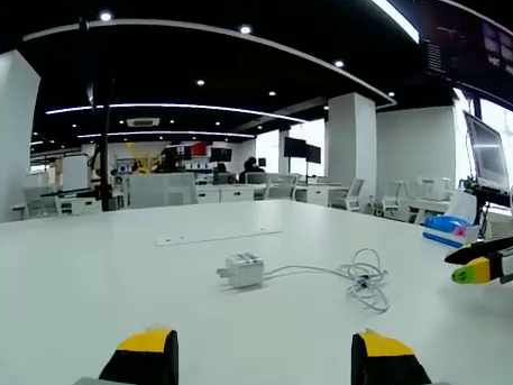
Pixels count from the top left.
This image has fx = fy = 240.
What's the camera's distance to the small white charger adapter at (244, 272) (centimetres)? 28.1 centimetres
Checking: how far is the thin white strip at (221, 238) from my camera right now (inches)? 20.5 inches
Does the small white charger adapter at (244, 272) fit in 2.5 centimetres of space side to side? nope
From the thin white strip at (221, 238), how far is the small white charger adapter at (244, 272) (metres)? 0.249 metres
